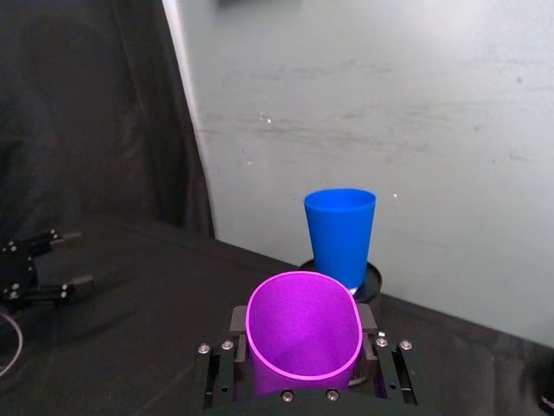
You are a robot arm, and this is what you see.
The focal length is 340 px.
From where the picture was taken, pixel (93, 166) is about 32.3 inches away.
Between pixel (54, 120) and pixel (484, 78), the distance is 33.2 inches.
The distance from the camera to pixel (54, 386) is 13.8 inches.
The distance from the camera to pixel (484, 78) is 20.5 inches.
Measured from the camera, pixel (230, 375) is 4.9 inches away.
